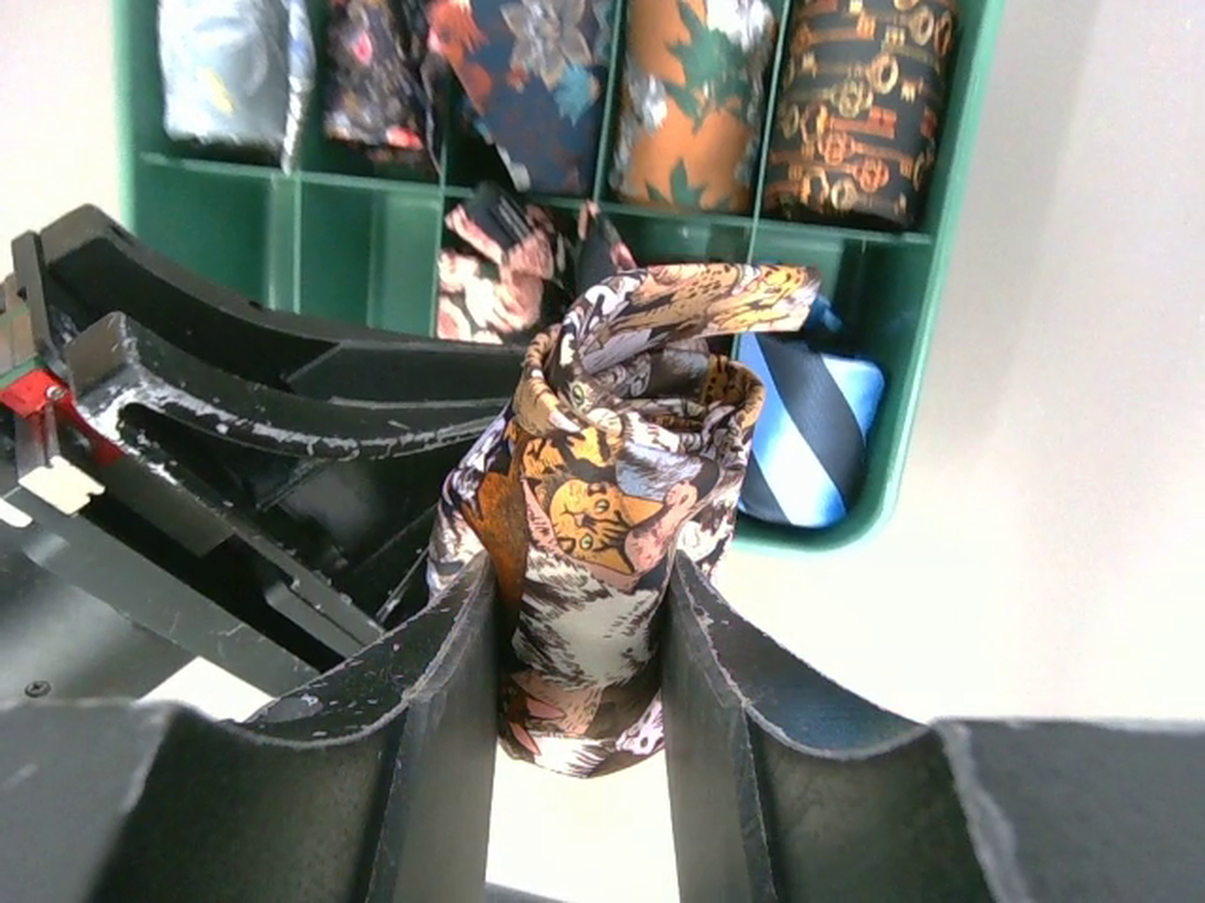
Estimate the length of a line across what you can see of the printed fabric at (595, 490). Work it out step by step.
Physical span ≈ 4.7 cm
Endpoints: (472, 449), (729, 536)
Apparent span = √((729 - 472)² + (536 - 449)²) = 271 px
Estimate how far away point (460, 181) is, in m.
0.286
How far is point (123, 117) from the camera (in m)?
0.276
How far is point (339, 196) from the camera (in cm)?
31.8
